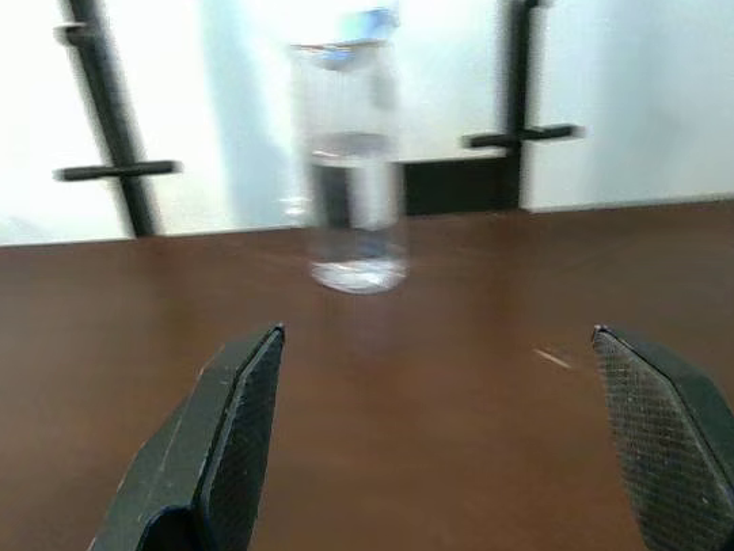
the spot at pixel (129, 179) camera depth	0.769m
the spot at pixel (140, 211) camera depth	0.787m
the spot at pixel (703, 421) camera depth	0.075m
